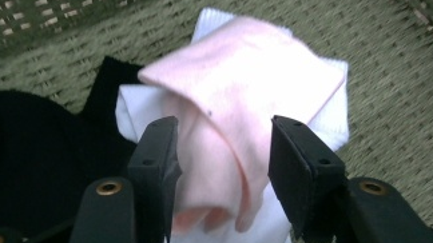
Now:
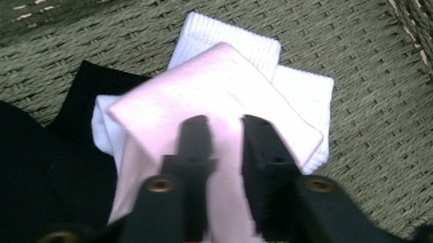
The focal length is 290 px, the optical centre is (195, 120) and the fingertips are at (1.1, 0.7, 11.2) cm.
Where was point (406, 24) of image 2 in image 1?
[417, 8]
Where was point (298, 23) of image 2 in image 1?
[308, 13]
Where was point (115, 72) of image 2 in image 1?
[135, 67]
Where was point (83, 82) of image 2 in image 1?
[106, 76]
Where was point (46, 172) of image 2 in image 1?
[75, 157]
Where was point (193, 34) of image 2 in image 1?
[206, 27]
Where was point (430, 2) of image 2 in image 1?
out of view
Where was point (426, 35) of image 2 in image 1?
out of view
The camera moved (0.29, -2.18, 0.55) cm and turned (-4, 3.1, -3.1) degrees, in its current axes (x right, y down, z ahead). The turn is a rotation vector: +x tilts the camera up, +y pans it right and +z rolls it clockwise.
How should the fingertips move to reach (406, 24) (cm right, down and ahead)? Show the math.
Match in image 1: (417, 8)
Lens distortion: small
With the camera's turn undone = (417, 8) rotated by (4, -3.1, 3.1) degrees = (405, 1)
Disparity in y = 1 - 24 = -23 px
Pixels from centre = 1 - 120 = -119 px
Depth = (focal length * move down - pixels from centre * move ahead) / disparity = (290 * (-2.18) - (-119) * 0.55) / (-23) = (-632.2 - (-65.45)) / (-23) = -566.75 / (-23) = 24.6 cm
Right of the camera: about 18.2 cm
Down from the camera: about -8.3 cm
From the fingertips = (right, down, depth) - fingertips = (18.2, -8.3, 24.6) - (1.1, 0.7, 11.2) = (17.1, -9.0, 13.4) cm
Between the fingers? no
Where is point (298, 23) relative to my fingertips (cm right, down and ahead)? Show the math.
Match in image 1: (308, 13)
Lens distortion: small
With the camera's turn undone = (308, 13) rotated by (4, -3.1, 3.1) degrees = (299, -2)
Disparity in y = -2 - 23 = -25 px
Pixels from centre = -2 - 120 = -122 px
Depth = (focal length * move down - pixels from centre * move ahead) / disparity = (290 * (-2.18) - (-122) * 0.55) / (-25) = (-632.2 - (-67.1)) / (-25) = -565.1 / (-25) = 22.6 cm
Right of the camera: about 8.1 cm
Down from the camera: about -7.7 cm
From the fingertips = (right, down, depth) - fingertips = (8.1, -7.7, 22.6) - (1.1, 0.7, 11.2) = (7.0, -8.4, 11.4) cm
Between the fingers? no
